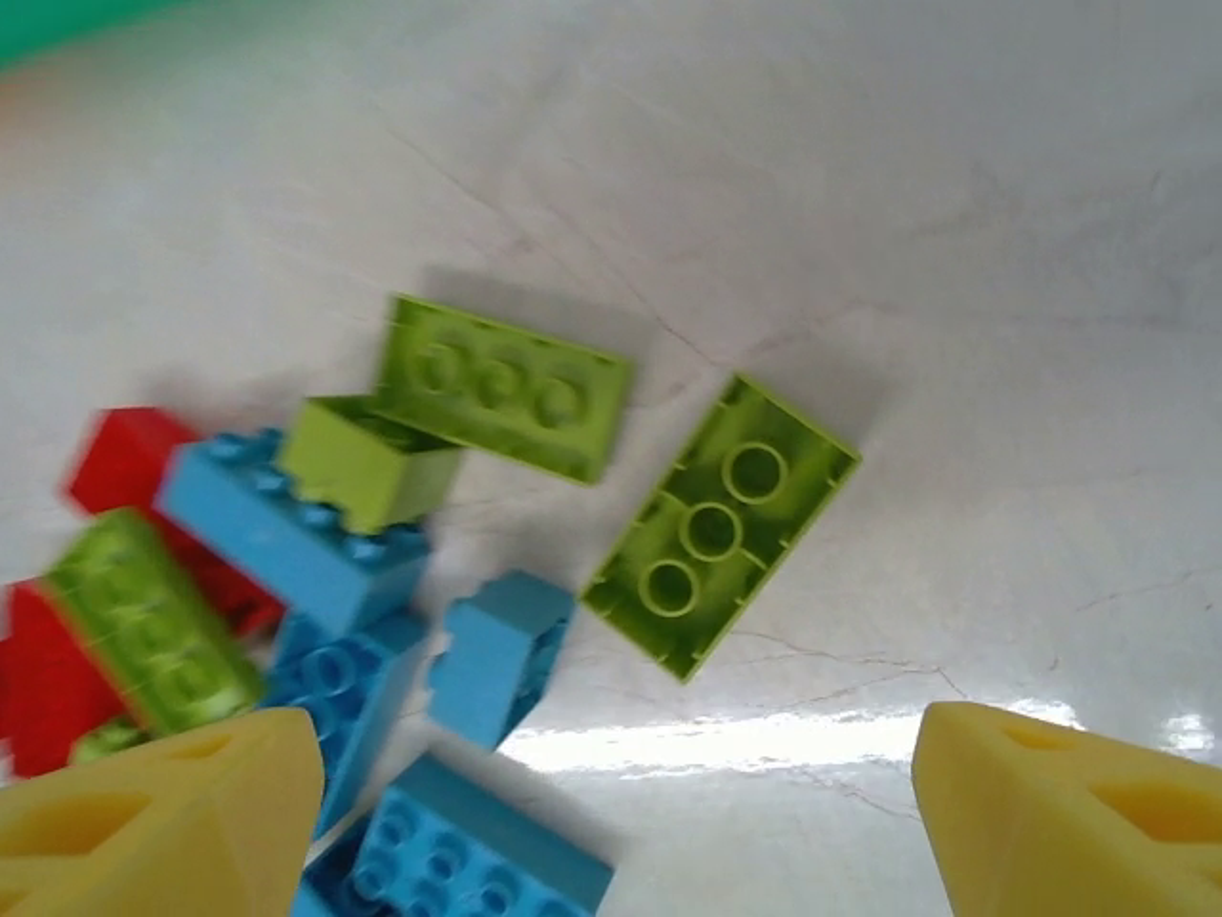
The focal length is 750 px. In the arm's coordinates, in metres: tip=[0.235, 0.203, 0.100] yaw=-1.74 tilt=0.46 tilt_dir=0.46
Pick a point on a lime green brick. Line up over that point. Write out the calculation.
Lime green brick: at (138, 612)
Spot straight below the gripper: (711, 585)
Offset right in the image ≈ -0.154 m
Offset up in the image ≈ -0.015 m
Image right, in the arm's axes = (cos(yaw), sin(yaw)) = (cos(-1.74), sin(-1.74)) = (-0.168, -0.986)
Image up, in the arm's axes = (-sin(yaw), cos(yaw)) = (0.986, -0.168)
Move = offset right × image right + offset up × image up = -0.154 × (-0.168, -0.986) + (-0.015) × (0.986, -0.168) = (0.011, 0.154) m
Target = tip + move = (0.235, 0.203) + (0.011, 0.154) = (0.246, 0.357) m
Length of the move = √(0.011² + 0.154²) = 0.154 m
Lined up before moving (within 0.02 m)? 0.154 ≥ 0.02, so no
